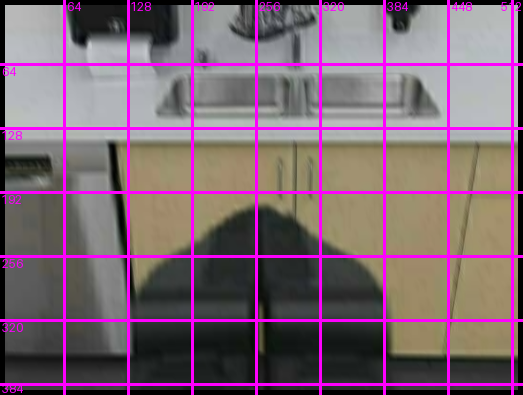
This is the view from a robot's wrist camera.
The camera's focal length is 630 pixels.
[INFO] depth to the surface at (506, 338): 1.7 m
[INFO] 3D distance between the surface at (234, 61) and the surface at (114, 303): 0.8 m
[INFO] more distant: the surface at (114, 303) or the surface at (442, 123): the surface at (114, 303)
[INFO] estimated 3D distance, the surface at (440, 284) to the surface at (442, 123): 0.4 m
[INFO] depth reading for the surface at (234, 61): 1.9 m
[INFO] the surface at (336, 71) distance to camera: 1.9 m
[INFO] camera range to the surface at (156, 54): 1.9 m
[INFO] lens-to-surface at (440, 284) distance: 1.6 m
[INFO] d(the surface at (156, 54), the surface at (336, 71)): 0.6 m
